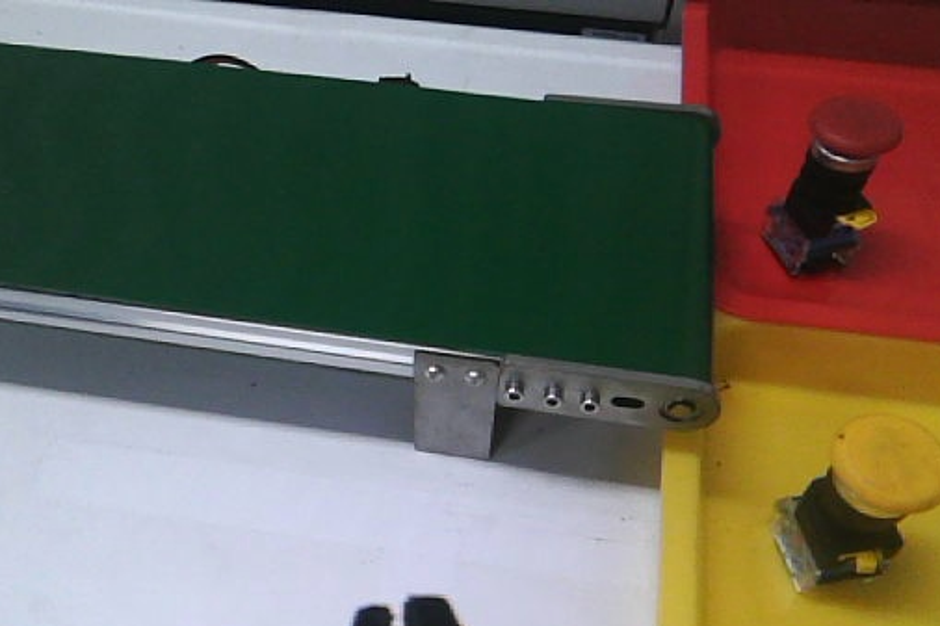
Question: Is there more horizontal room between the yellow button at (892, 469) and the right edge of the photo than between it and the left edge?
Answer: no

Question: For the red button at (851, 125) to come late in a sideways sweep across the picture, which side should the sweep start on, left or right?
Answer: left

